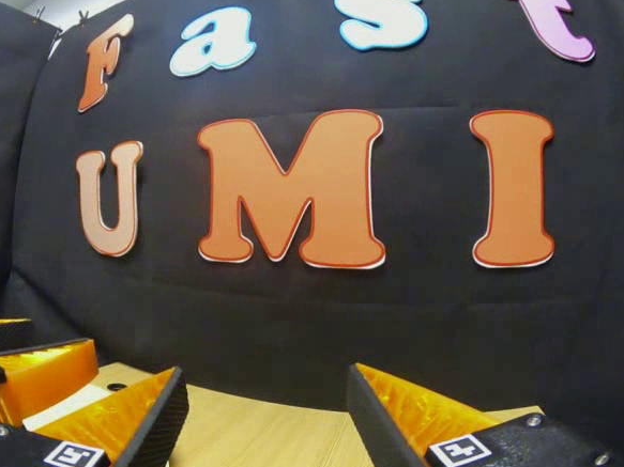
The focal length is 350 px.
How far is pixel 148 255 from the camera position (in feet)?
2.252

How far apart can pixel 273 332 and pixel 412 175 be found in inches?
16.21

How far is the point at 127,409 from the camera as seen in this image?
9.7 centimetres

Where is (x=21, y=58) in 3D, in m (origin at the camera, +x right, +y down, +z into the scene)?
(-1.018, -0.726, 0.736)

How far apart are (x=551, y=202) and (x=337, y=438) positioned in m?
0.619

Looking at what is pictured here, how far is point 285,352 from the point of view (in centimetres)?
63.3

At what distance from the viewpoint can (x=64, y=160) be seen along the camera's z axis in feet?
2.491

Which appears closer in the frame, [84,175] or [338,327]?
[338,327]

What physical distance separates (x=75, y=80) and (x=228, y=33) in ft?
1.831

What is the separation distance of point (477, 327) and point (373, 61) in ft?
1.889

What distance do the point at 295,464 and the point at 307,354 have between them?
0.807 ft

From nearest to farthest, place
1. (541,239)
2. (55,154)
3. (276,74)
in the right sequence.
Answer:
1. (541,239)
2. (276,74)
3. (55,154)

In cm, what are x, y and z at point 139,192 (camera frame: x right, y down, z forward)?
(-38.0, -10.1, 68.6)

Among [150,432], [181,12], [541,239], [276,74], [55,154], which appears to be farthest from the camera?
[55,154]

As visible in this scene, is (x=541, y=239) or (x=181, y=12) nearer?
(x=541, y=239)

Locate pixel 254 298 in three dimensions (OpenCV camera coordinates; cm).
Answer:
(-10.7, 14.1, 63.2)

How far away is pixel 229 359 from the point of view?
66.8 cm

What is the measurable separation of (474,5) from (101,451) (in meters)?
0.842

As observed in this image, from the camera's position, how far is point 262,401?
68.6 cm

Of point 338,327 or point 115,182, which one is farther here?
point 115,182

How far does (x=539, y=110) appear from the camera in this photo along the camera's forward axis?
0.489 m

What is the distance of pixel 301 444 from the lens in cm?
52.6

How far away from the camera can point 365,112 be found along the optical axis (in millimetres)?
563
